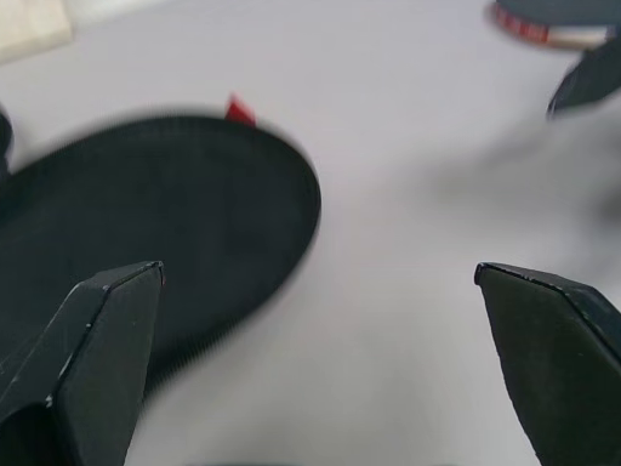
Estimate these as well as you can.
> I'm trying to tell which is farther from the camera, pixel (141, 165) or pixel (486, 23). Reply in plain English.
In this photo, of pixel (141, 165) and pixel (486, 23), the more distant one is pixel (486, 23).
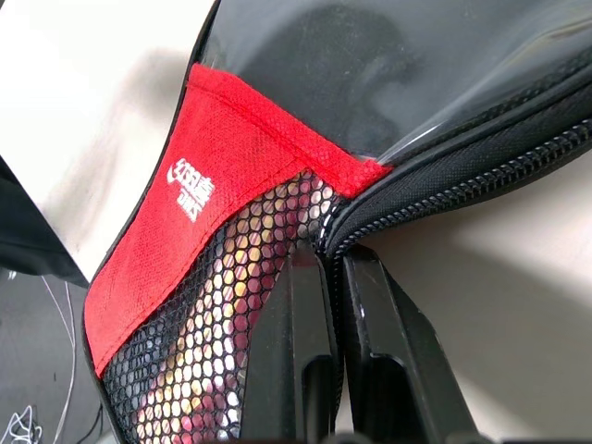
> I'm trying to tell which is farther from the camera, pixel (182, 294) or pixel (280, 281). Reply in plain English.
In this photo, of pixel (182, 294) and pixel (280, 281), the more distant one is pixel (182, 294).
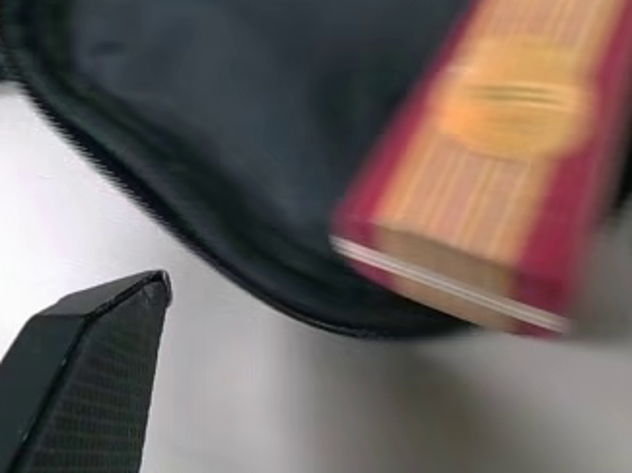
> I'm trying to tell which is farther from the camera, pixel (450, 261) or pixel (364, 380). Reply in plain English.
In this photo, of pixel (450, 261) and pixel (364, 380), the more distant one is pixel (364, 380).
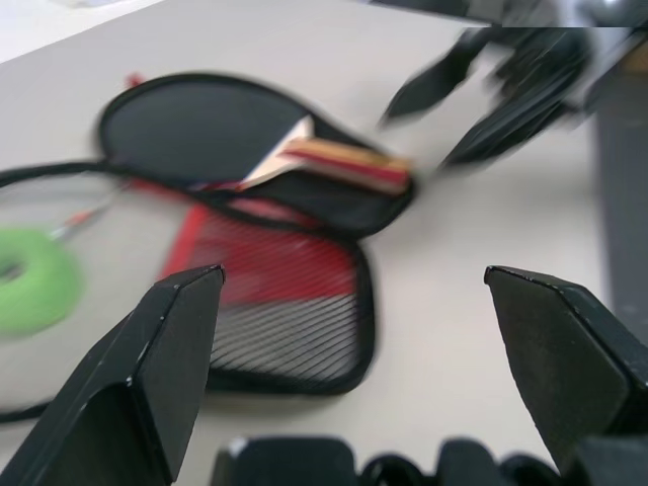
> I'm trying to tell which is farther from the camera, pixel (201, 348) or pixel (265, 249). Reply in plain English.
In this photo, of pixel (201, 348) and pixel (265, 249), the more distant one is pixel (265, 249).
